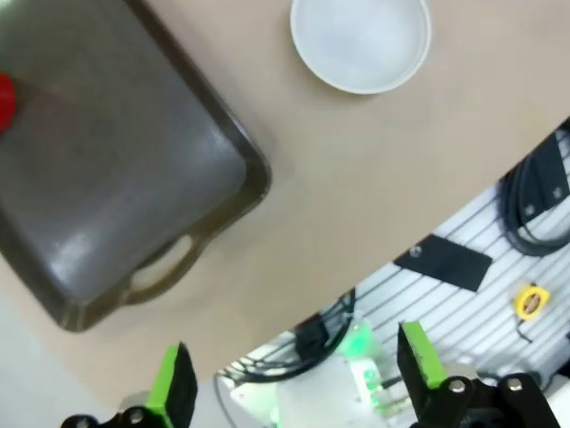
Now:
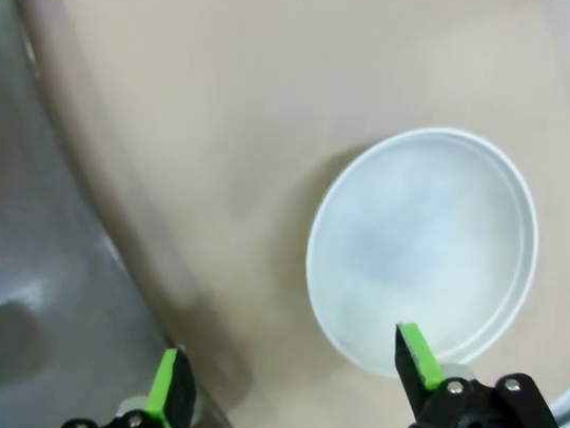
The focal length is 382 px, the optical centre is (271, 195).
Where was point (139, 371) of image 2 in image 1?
[193, 146]
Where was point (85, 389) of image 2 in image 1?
[156, 174]
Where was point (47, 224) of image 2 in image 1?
[128, 63]
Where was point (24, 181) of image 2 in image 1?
[110, 43]
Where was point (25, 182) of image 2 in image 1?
[110, 43]
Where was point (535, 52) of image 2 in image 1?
out of view
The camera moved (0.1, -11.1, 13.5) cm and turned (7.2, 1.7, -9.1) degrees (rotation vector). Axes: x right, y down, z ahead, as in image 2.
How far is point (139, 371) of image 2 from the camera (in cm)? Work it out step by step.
In image 1: (193, 146)
Lens distortion: too large to triangulate
Depth by eye ~ 19.0 cm
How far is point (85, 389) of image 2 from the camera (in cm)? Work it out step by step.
In image 1: (156, 174)
Lens distortion: too large to triangulate
Depth by eye ~ 19.1 cm
